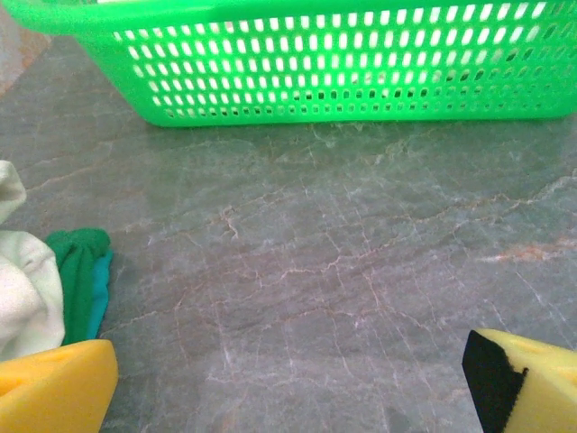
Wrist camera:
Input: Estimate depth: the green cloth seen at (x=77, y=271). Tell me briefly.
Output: That's 6.3 inches.
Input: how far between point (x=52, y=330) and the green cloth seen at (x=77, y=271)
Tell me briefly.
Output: Approximately 1.3 inches.
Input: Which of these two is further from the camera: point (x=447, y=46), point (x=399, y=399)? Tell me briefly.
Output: Looks like point (x=447, y=46).
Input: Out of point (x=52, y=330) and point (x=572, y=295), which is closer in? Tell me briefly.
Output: It's point (x=52, y=330).
